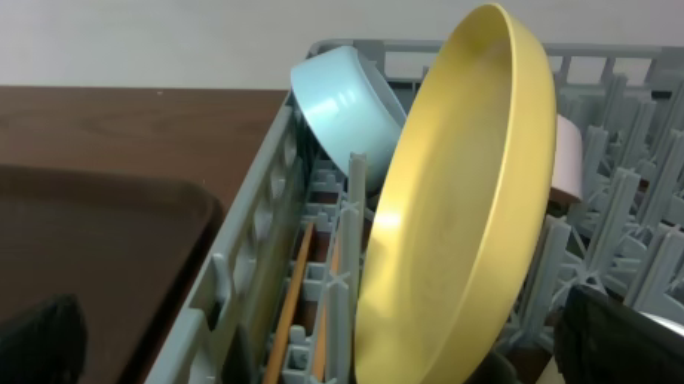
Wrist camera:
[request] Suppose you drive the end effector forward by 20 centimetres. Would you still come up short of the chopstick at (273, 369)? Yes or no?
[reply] No
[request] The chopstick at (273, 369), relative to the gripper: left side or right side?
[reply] Left
